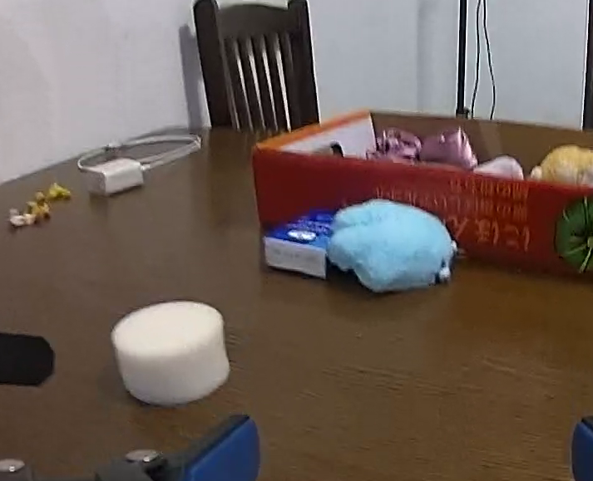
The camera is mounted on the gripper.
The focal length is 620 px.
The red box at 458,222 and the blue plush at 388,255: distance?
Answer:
7.8 centimeters
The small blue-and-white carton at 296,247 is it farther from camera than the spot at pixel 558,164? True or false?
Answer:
false
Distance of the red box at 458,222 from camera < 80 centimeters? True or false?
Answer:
true
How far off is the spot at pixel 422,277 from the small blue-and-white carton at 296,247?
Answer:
9.1 centimeters
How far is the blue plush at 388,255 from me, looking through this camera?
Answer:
39.7 centimeters
